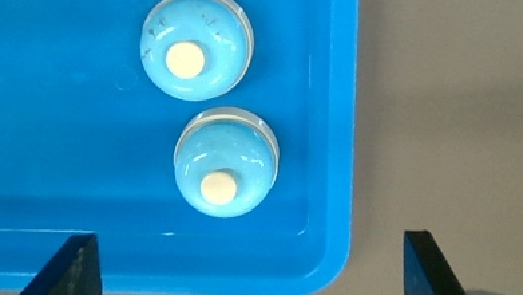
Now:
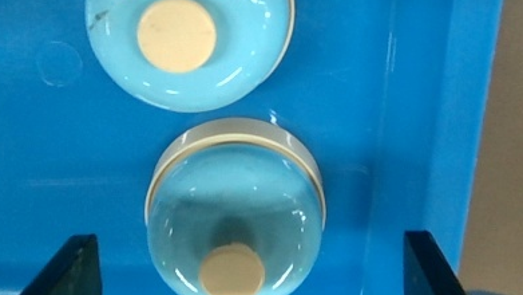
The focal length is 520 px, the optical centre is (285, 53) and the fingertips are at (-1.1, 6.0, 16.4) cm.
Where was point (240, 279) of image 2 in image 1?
[224, 190]
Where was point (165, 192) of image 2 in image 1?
[184, 147]
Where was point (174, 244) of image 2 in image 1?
[188, 173]
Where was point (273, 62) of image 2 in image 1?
[241, 72]
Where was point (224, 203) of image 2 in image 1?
[215, 151]
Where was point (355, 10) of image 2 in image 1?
[289, 42]
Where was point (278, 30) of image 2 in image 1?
[241, 55]
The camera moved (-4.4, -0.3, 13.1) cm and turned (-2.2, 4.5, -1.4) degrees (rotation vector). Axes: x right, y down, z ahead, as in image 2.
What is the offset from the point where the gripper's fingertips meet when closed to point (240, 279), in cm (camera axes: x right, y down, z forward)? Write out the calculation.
In image 1: (224, 190)
Lens distortion: small
Corrected for the turn = (224, 190) rotated by (2.2, -4.5, 1.4) degrees = (180, 168)
Disparity in y = 168 − 279 = -111 px
Pixels from centre = 168 − 53 = 115 px
Depth = (focal length × move down − pixels from centre × move ahead) ÷ disparity = (520 × (-0.3) − 115 × 13.1) ÷ (-111) = (-156 − 1506.5) ÷ (-111) = -1662.5 ÷ (-111) = 15.0 cm
Right of the camera = (x − centre x) × depth ÷ focal length = (240 − 285) × 15.0 ÷ 520 = -1.3 cm
Down from the camera = (y − centre y) × depth ÷ focal length = (279 − 53) × 15.0 ÷ 520 = 6.5 cm
From the fingertips = (right, down, depth) − fingertips = (-1.3, 6.5, 15.0) − (-1.1, 6.0, 16.4) = (-0.2, 0.5, -1.4) cm
Between the fingers? yes
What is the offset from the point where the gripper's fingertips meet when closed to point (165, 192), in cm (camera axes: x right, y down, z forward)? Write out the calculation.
In image 1: (184, 147)
Lens distortion: small
Corrected for the turn = (184, 147) rotated by (2.2, -4.5, 1.4) degrees = (140, 125)
Disparity in y = 125 − 192 = -67 px
Pixels from centre = 125 − 53 = 72 px
Depth = (focal length × move down − pixels from centre × move ahead) ÷ disparity = (520 × (-0.3) − 72 × 13.1) ÷ (-67) = (-156 − 943.2) ÷ (-67) = -1099.2 ÷ (-67) = 16.4 cm
Right of the camera = (x − centre x) × depth ÷ focal length = (165 − 285) × 16.4 ÷ 520 = -3.8 cm
Down from the camera = (y − centre y) × depth ÷ focal length = (192 − 53) × 16.4 ÷ 520 = 4.4 cm
From the fingertips = (right, down, depth) − fingertips = (-3.8, 4.4, 16.4) − (-1.1, 6.0, 16.4) = (-2.7, -1.6, 0.0) cm
Between the fingers? maybe
